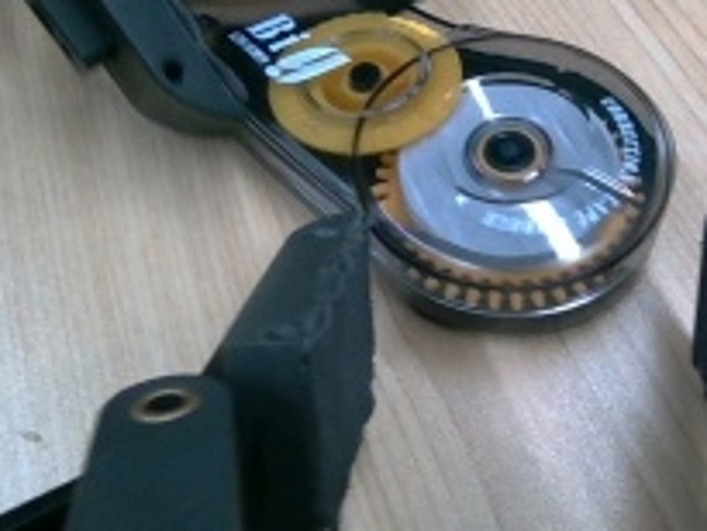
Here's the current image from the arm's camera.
The z-distance from the camera to the spot at (432,453) is 10.3 cm.
Relative to the camera, the spot at (677,129) sits at a depth of 12.4 cm.
In this photo, of the spot at (163,512) and the spot at (670,29), the more distant one is the spot at (670,29).
distance from the spot at (163,512) to the spot at (432,453) is roughly 5.3 cm
Of the spot at (136,32) and the spot at (298,456), the one sitting further away is the spot at (136,32).
The Euclidean distance from the spot at (136,32) to the spot at (670,29) measures 9.6 cm.
Relative to the camera, the spot at (356,146) sits at a depth of 12.0 cm.
